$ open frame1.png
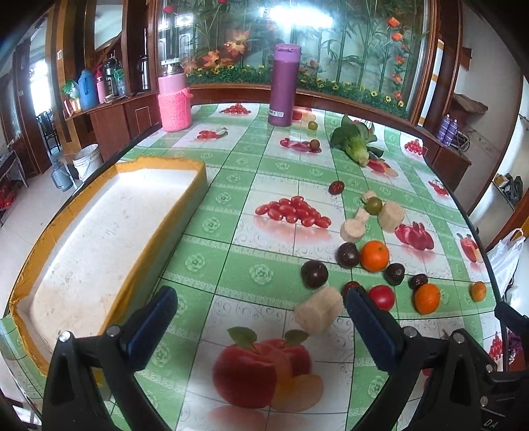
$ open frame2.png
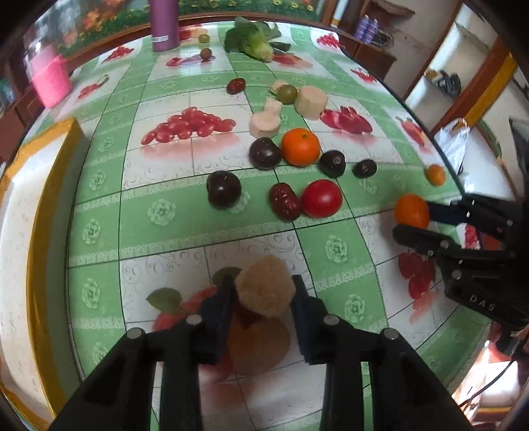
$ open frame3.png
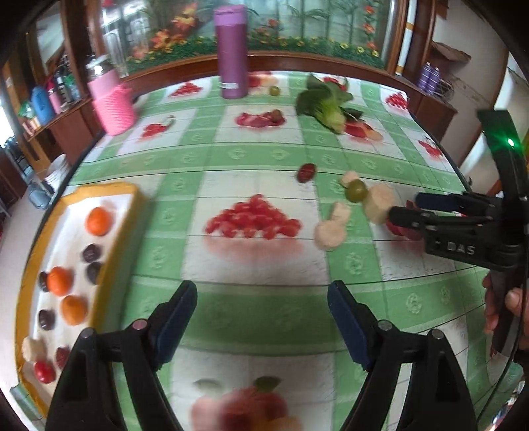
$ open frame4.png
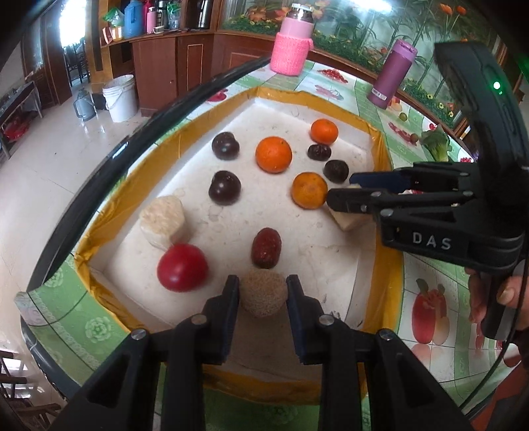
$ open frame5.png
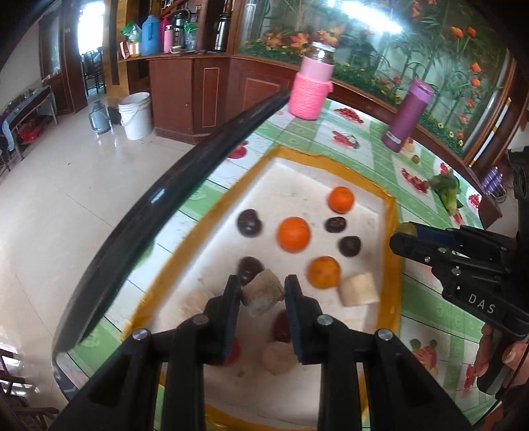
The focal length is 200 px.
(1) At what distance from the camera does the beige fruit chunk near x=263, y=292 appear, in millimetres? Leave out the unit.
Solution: 106
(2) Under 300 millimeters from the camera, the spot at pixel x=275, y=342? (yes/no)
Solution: yes
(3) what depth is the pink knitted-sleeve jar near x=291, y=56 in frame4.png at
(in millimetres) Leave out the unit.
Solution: 313
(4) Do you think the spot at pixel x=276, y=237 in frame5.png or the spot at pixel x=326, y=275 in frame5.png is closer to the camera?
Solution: spot at pixel x=326, y=275 in frame5.png
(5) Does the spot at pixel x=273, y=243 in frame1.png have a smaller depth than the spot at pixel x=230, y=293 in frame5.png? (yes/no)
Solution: no
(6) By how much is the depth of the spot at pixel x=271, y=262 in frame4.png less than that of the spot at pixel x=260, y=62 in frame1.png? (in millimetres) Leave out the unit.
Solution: 824
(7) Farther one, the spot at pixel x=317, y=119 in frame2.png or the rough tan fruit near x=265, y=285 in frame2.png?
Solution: spot at pixel x=317, y=119 in frame2.png
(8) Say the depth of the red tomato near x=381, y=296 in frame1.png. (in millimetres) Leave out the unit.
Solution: 156
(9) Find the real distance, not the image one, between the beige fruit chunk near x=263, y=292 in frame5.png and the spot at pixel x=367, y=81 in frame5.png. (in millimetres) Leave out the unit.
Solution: 1349
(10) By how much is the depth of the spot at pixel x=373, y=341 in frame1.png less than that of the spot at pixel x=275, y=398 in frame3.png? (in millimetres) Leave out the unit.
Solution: 45
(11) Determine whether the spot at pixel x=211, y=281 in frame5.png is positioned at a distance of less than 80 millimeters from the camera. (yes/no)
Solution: no
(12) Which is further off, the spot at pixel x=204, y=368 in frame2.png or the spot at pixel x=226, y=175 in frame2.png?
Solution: spot at pixel x=226, y=175 in frame2.png
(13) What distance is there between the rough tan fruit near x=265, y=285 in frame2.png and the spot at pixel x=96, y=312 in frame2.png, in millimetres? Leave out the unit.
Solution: 125
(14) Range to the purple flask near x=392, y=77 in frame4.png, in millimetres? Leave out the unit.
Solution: 315
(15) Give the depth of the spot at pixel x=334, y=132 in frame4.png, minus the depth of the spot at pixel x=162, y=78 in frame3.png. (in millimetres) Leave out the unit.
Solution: -620
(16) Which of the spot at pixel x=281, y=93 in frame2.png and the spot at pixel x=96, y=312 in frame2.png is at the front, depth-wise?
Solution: spot at pixel x=96, y=312 in frame2.png
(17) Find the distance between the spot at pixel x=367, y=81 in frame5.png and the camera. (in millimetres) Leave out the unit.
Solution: 859
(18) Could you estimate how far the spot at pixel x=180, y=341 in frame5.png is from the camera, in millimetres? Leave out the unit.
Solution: 61
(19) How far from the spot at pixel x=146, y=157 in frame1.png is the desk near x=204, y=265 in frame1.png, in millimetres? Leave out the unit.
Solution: 187
